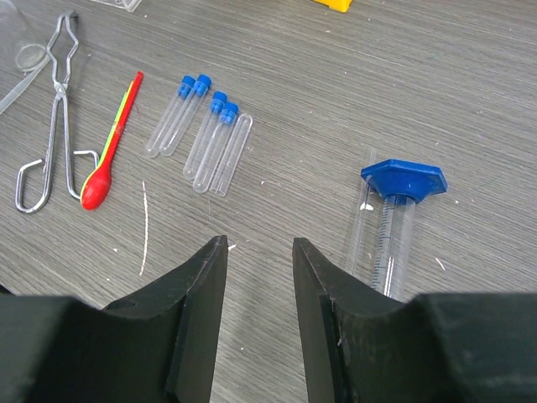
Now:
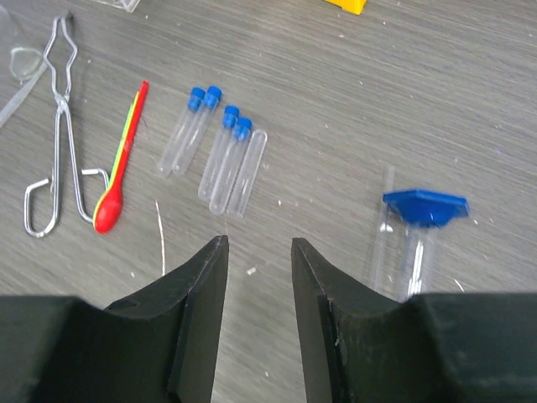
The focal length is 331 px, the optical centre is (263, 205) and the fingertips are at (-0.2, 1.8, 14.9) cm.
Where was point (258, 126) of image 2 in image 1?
[244, 111]
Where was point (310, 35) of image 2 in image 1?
[298, 31]
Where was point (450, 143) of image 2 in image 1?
[431, 127]
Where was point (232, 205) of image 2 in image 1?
[215, 184]
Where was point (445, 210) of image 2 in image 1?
[420, 181]
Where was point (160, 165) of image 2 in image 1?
[148, 147]
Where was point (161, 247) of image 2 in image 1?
[145, 223]
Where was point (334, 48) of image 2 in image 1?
[320, 42]
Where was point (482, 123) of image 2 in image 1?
[464, 110]
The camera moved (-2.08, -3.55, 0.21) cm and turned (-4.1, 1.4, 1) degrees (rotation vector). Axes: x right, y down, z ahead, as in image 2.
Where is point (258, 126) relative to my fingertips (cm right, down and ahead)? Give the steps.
Match in image 1: (244, 111)
Lens distortion: small
Corrected for the turn = (244, 111) rotated by (4.1, -1.4, -1) degrees = (233, 85)
Shift in y = 85 - 126 = -41 px
Pixels from centre = 85 - 205 = -120 px
Depth = (focal length * move down - pixels from centre * move ahead) / shift = (331 * (-3.55) - (-120) * 0.21) / (-41) = (-1175.05 - (-25.2)) / (-41) = -1149.85 / (-41) = 28.0 cm
Right of the camera = (x - centre x) * depth / focal length = (258 - 263) * 28.0 / 331 = -0.4 cm
Down from the camera = (y - centre y) * depth / focal length = (126 - 205) * 28.0 / 331 = -6.7 cm
From the fingertips = (right, down, depth) - fingertips = (-0.4, -6.7, 28.0) - (-0.2, 1.8, 14.9) = (-0.2, -8.5, 13.1) cm
Is that point where the fingertips would close? no
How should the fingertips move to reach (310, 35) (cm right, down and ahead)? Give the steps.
Match in image 1: (298, 31)
Lens distortion: small
Corrected for the turn = (298, 31) rotated by (4.1, -1.4, -1) degrees = (288, -1)
Shift in y = -1 - 35 = -36 px
Pixels from centre = -1 - 205 = -206 px
Depth = (focal length * move down - pixels from centre * move ahead) / shift = (331 * (-3.55) - (-206) * 0.21) / (-36) = (-1175.05 - (-43.26)) / (-36) = -1131.79 / (-36) = 31.4 cm
Right of the camera = (x - centre x) * depth / focal length = (310 - 263) * 31.4 / 331 = 4.5 cm
Down from the camera = (y - centre y) * depth / focal length = (35 - 205) * 31.4 / 331 = -16.1 cm
From the fingertips = (right, down, depth) - fingertips = (4.5, -16.1, 31.4) - (-0.2, 1.8, 14.9) = (4.7, -17.9, 16.5) cm
Is that point where the fingertips would close? no
